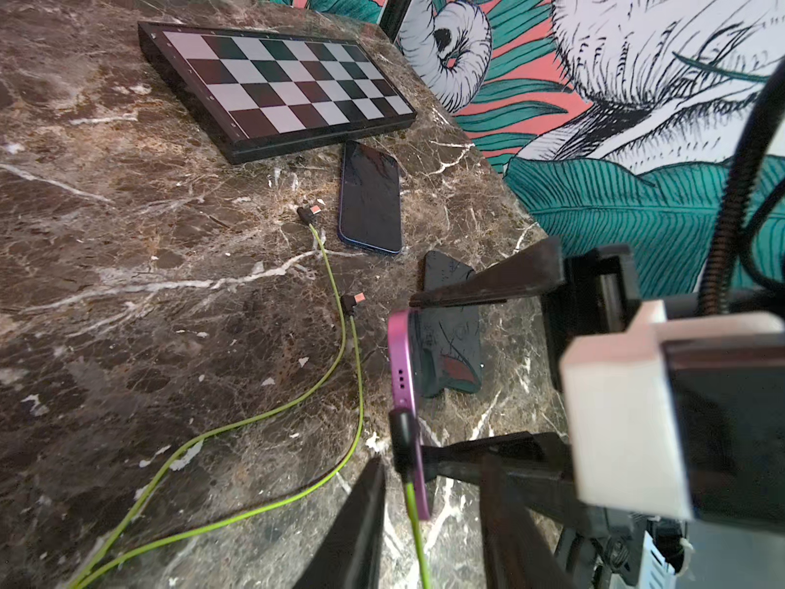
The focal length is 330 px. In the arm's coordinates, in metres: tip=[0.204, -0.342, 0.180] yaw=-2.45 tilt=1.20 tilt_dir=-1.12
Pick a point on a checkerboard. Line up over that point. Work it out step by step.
Checkerboard: at (283, 76)
Spot straight below the gripper: (292, 521)
Offset right in the picture ≈ -0.114 m
Offset up in the picture ≈ 0.380 m
Picture right, in the arm's axes = (cos(yaw), sin(yaw)) = (cos(-2.45), sin(-2.45)) = (-0.770, -0.638)
Picture up, in the arm's axes = (-sin(yaw), cos(yaw)) = (0.638, -0.770)
Move = offset right · picture right + offset up · picture up = -0.114 · (-0.770, -0.638) + 0.380 · (0.638, -0.770) = (0.330, -0.220) m
Target = tip + move = (0.204, -0.342) + (0.330, -0.220) = (0.534, -0.562) m
Distance to move = √(0.330² + (-0.220)²) = 0.397 m
Already lined up (within 0.02 m)? 0.397 ≥ 0.02, so no
